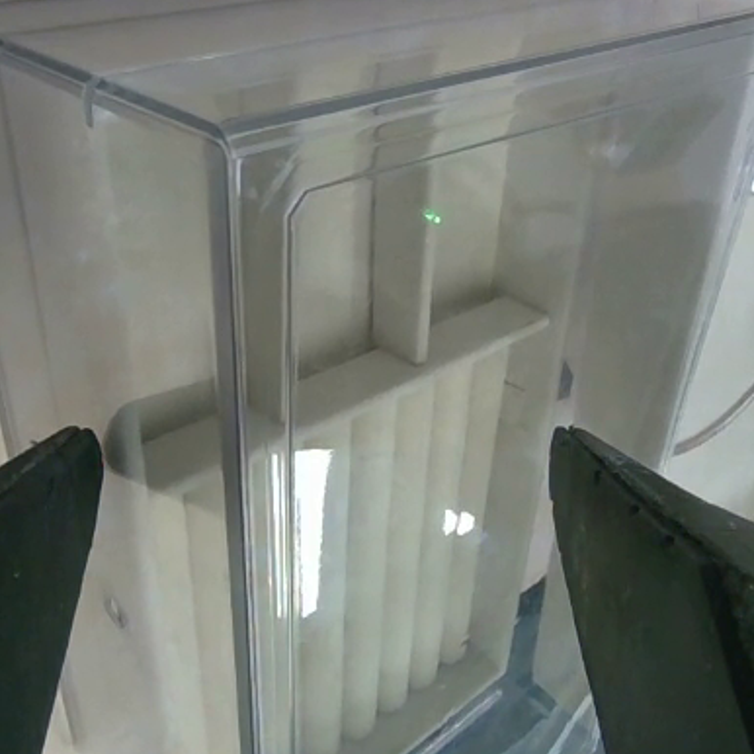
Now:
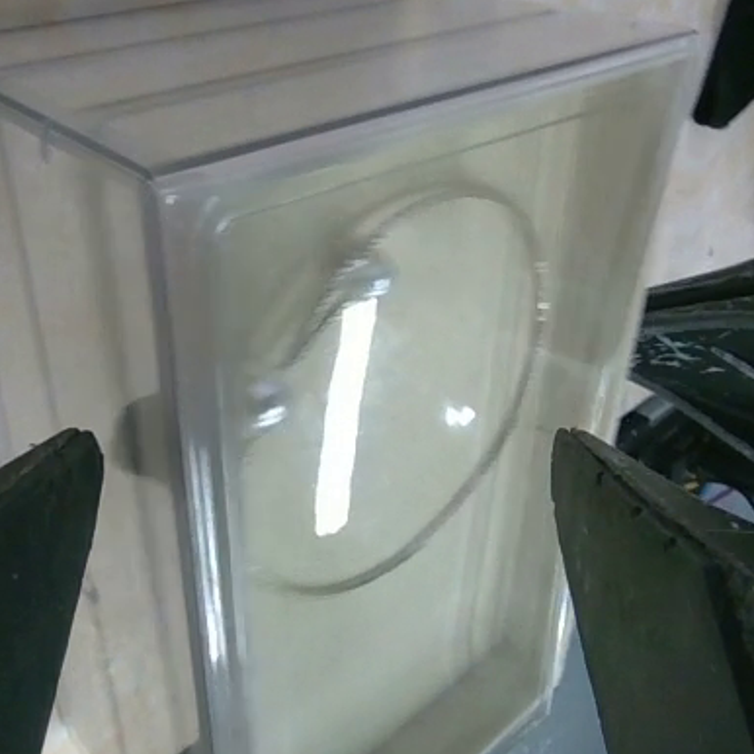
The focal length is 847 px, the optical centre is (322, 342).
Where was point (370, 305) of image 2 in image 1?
moved
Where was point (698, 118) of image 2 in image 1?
hidden
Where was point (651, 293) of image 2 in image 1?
moved
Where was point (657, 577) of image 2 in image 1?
on the gripper
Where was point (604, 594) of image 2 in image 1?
on the gripper
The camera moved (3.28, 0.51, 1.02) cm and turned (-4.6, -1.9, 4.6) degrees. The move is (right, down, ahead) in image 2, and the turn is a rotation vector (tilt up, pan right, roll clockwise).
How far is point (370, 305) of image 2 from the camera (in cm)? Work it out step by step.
In image 1: it moved, so can't triangulate
Estimated depth ≈ 18.7 cm
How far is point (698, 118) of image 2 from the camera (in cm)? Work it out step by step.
In image 1: hidden, so can't triangulate
Estimated depth ≈ 41.1 cm
